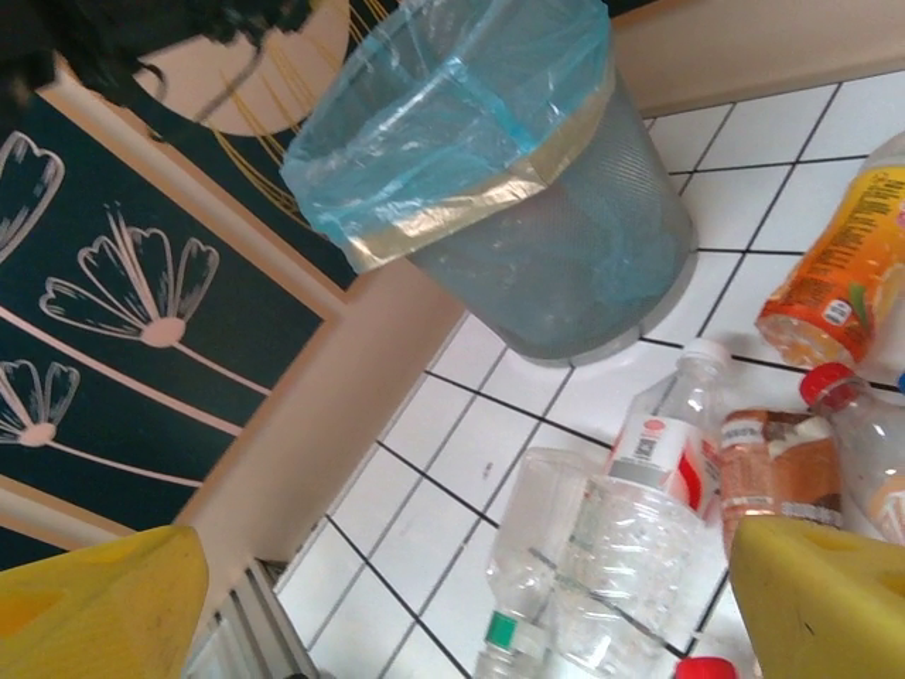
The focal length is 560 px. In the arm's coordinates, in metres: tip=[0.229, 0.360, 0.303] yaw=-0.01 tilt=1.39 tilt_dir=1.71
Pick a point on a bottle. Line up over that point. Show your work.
Bottle: at (629, 545)
Where the gripper would land: below the picture
Error right in the picture ≈ -0.061 m
Error up in the picture ≈ 0.137 m
Picture right, in the arm's axes = (cos(yaw), sin(yaw)) = (cos(-0.01), sin(-0.01)) = (1.000, -0.010)
Picture up, in the arm's axes = (-sin(yaw), cos(yaw)) = (0.010, 1.000)
Move = error right × picture right + error up × picture up = -0.061 × (1.000, -0.010) + 0.137 × (0.010, 1.000) = (-0.060, 0.138) m
Target = tip + move = (0.229, 0.360) + (-0.060, 0.138) = (0.169, 0.498) m
Length of the move = √((-0.060)² + 0.138²) = 0.150 m
Already lined up (within 0.02 m)? 0.150 ≥ 0.02, so no
